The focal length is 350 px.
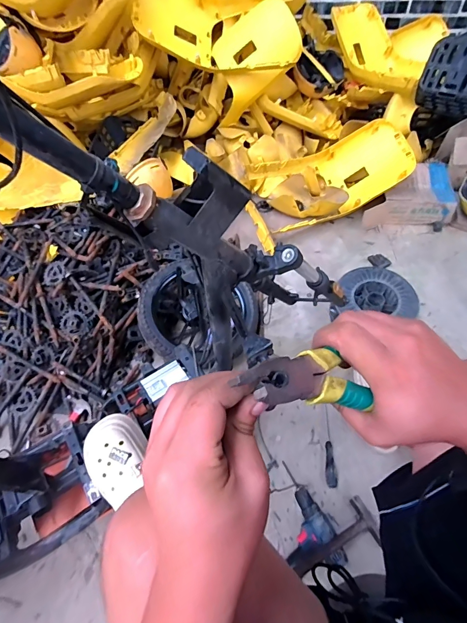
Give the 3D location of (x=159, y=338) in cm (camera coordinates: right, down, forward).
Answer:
(-22.9, 8.5, 111.4)

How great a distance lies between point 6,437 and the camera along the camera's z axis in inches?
43.67

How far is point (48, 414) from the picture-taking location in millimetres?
1148

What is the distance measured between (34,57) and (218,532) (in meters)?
1.777

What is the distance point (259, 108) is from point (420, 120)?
785 mm

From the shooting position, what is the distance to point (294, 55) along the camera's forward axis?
1.508m

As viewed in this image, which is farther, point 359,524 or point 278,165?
point 278,165

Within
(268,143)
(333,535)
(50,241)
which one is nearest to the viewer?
(333,535)

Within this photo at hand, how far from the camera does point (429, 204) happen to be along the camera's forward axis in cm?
141.4

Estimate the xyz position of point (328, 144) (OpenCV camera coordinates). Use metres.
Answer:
(0.456, -0.799, 1.650)

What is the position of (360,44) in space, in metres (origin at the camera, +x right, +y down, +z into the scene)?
(0.691, -1.451, 1.850)

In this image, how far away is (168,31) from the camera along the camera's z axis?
58.72 inches

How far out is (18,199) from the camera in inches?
57.67

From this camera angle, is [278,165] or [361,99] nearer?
[278,165]

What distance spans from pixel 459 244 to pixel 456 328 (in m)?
0.486

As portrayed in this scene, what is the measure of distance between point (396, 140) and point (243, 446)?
5.389 feet

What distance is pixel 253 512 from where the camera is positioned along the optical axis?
0.656 feet

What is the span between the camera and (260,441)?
104.5 cm

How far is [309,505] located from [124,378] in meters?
0.680

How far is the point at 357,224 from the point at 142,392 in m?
1.182

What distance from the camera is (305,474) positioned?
98.9 centimetres

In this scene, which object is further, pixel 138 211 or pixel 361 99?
pixel 361 99

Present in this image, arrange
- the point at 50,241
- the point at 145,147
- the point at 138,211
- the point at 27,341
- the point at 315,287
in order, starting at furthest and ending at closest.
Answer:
the point at 145,147, the point at 50,241, the point at 27,341, the point at 315,287, the point at 138,211
